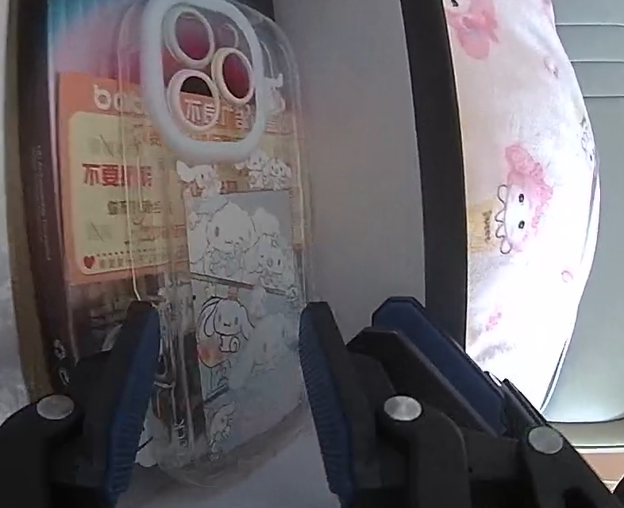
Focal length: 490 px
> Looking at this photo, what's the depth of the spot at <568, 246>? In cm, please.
Roughly 39.1 cm.
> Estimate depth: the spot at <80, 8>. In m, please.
0.105 m.
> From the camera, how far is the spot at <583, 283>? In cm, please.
The camera is 45.5 cm from the spot at <583, 283>.
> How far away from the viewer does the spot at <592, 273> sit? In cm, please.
Its depth is about 61.7 cm.
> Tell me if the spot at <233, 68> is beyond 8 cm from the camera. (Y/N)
Y
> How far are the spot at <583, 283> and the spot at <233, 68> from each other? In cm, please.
~44.9 cm
